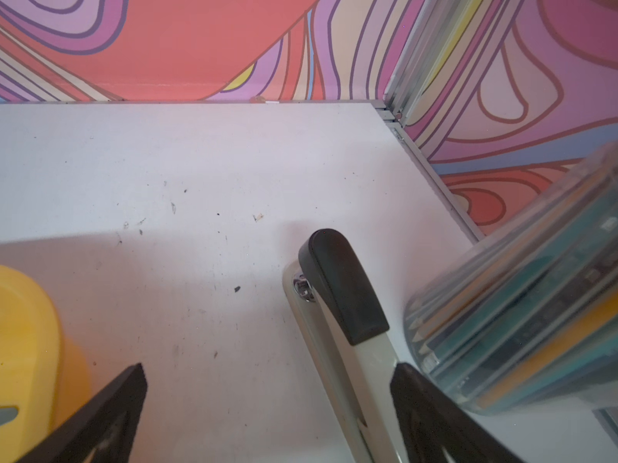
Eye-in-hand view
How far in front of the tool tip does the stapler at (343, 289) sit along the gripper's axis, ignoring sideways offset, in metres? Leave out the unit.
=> 0.057
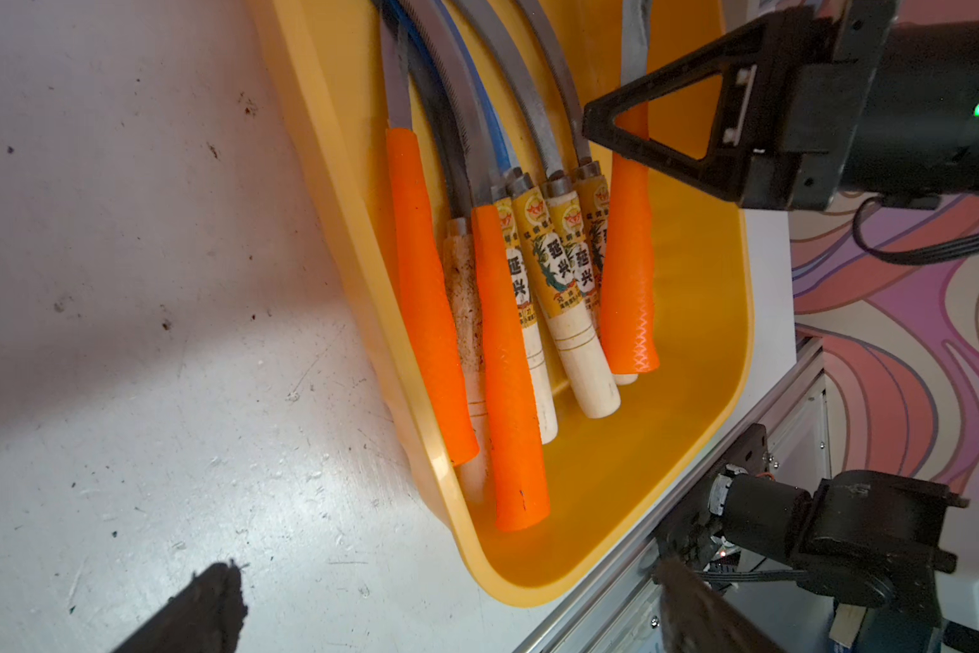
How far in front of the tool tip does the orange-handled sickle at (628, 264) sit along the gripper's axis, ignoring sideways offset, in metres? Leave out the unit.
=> 0.169
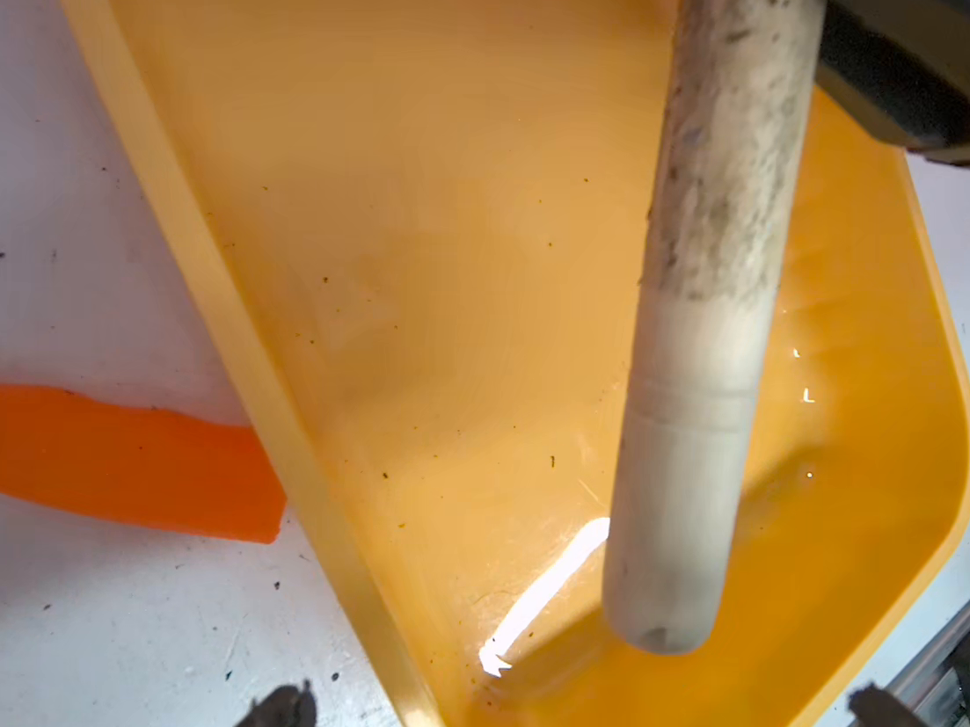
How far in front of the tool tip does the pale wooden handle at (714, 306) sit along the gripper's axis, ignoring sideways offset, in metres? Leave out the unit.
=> 0.028
